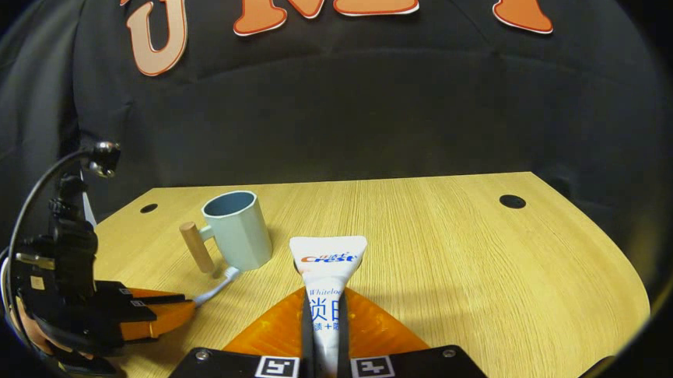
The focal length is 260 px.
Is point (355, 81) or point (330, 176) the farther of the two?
point (330, 176)

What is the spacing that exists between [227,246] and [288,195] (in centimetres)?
22.9

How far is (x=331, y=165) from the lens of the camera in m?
0.510

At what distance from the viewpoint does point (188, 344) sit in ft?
0.589

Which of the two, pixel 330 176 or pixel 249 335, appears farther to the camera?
pixel 330 176

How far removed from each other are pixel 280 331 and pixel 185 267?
295 millimetres

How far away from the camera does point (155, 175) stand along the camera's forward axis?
57.0 centimetres

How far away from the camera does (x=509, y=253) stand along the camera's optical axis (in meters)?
0.262

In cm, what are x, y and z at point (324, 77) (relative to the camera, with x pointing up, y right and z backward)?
(22.7, -1.9, -40.6)

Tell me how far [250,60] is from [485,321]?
579 mm

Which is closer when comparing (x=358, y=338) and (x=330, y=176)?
(x=358, y=338)

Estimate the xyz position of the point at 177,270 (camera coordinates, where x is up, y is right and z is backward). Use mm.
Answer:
(-140, -235, -297)

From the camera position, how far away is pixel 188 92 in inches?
17.81

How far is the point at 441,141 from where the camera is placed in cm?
44.3

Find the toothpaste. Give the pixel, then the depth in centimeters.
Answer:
[326,286], 13.2 centimeters

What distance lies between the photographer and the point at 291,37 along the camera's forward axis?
1.199 feet

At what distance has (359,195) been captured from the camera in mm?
465

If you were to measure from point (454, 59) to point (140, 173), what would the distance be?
2.672 feet
